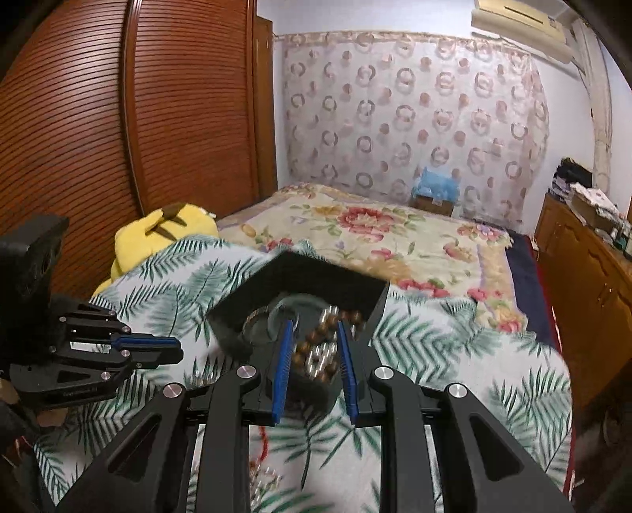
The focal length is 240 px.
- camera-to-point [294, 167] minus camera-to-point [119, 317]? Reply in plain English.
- From the camera, point [294, 167] is more distant than point [119, 317] by 1981 millimeters.
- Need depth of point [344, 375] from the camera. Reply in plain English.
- The depth of point [344, 375] is 84 millimeters.
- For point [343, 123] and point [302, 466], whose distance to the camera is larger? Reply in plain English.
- Comparing point [302, 466] and point [343, 123], the more distant object is point [343, 123].
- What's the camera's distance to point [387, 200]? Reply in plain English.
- Point [387, 200] sits 1996 millimeters from the camera.
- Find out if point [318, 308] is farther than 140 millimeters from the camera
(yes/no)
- yes
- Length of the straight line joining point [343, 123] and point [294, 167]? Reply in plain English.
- The estimated distance from point [294, 167] to point [343, 123] is 671 millimeters.
